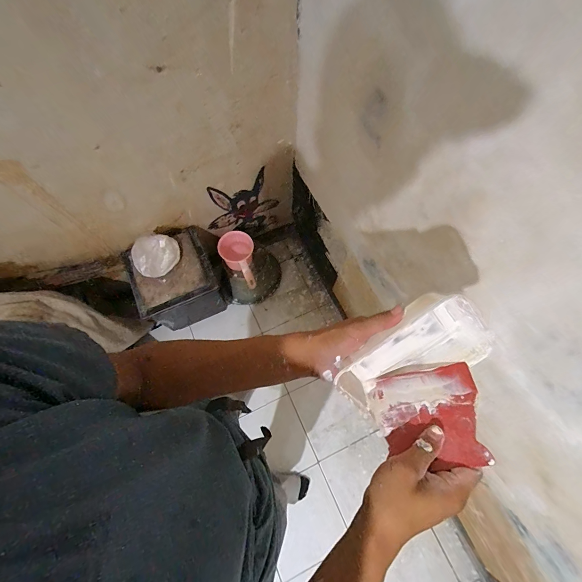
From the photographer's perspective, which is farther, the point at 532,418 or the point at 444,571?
the point at 444,571

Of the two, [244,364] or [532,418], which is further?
[532,418]

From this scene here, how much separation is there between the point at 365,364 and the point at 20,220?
3.165 ft

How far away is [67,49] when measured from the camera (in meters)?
0.511

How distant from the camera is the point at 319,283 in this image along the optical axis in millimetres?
1458

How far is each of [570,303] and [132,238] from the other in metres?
1.140

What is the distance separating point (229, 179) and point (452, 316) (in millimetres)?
908

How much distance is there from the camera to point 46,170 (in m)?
0.734

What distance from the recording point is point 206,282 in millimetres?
1087

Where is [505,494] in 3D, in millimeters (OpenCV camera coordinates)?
(522, 495, 739)

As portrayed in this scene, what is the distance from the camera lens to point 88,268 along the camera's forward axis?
104.2cm

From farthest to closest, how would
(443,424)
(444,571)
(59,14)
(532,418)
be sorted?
1. (444,571)
2. (532,418)
3. (59,14)
4. (443,424)

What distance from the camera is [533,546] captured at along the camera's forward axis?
72.5cm

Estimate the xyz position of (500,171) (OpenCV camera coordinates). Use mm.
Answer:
(292, -167, 422)

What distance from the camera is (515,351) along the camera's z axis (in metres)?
0.530

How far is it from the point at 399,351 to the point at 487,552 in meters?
1.046

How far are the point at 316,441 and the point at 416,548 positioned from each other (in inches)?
19.79

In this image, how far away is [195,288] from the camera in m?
1.078

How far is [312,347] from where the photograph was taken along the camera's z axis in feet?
1.198

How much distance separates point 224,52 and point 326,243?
66.4 centimetres

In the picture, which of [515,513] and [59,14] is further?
[515,513]

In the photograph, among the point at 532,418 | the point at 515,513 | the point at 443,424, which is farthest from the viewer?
the point at 515,513

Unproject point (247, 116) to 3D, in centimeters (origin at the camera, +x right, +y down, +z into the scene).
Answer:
(-13.0, -52.3, 90.7)
